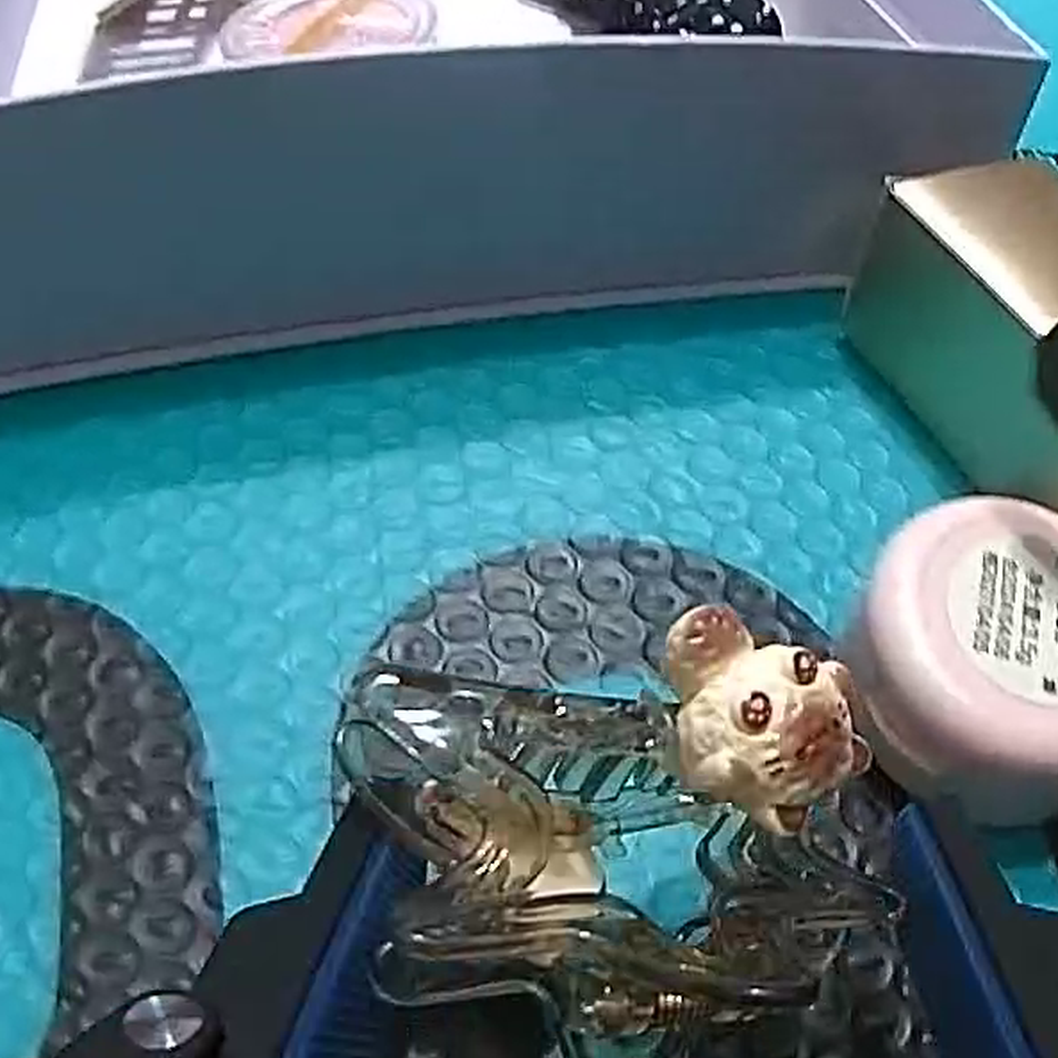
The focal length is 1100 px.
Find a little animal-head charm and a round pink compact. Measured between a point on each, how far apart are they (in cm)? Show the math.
Little animal-head charm: pixel (764, 739), depth: about 10.1 cm
Round pink compact: pixel (1003, 652), depth: about 14.8 cm
Difference in the image plane: about 3.9 cm
Depth difference = 14.8 - 10.1 = 4.7 cm
Distance = sqrt(difference in the image plane^2 + depth difference^2) = sqrt(3.9^2 + 4.7^2) = 6.1 cm
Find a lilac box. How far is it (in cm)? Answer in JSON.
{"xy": [61, 223], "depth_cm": 15.6}
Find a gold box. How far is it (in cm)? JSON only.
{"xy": [983, 256], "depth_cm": 17.9}
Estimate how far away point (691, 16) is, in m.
0.252
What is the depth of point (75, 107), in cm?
14.2
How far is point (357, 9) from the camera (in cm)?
24.6
